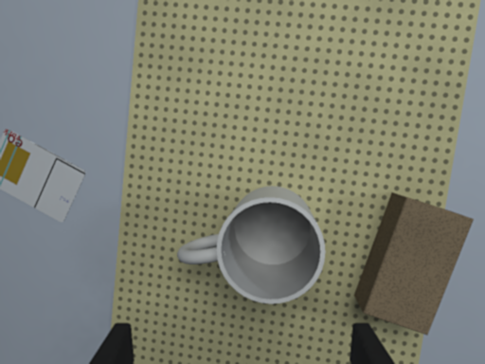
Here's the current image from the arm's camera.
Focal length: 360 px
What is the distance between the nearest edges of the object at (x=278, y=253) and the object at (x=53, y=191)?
0.12 m.
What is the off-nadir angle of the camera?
7 deg.
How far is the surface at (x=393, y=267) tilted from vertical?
90 deg.
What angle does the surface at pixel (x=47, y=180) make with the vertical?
90 deg.
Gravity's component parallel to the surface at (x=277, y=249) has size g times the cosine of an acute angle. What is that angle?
90 deg.
